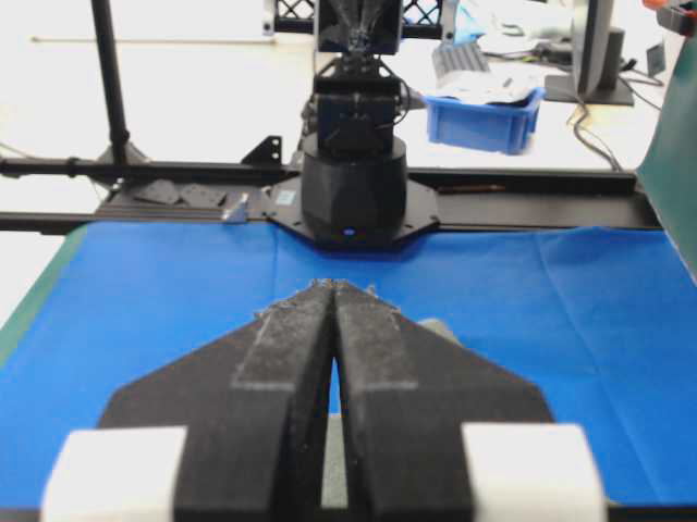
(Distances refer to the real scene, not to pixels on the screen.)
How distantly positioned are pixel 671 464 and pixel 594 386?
0.09 meters

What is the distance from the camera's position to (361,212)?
705 millimetres

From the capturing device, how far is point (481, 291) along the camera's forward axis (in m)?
0.67

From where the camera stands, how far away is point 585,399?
22.03 inches

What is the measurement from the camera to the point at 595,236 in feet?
2.45

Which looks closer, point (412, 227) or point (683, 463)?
point (683, 463)

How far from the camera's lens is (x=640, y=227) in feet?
2.57

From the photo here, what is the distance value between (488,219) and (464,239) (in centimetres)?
5.6

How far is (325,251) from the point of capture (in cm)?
71.5

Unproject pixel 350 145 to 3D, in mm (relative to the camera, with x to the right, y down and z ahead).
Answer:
(6, -119, 668)

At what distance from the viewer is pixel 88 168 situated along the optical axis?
0.87 meters

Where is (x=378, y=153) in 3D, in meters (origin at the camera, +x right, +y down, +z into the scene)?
(0.033, -0.113, 0.681)

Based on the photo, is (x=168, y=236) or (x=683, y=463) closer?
(x=683, y=463)

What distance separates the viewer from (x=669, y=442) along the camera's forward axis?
0.53 metres

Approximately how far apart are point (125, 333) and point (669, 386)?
0.45 m

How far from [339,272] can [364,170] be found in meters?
0.10
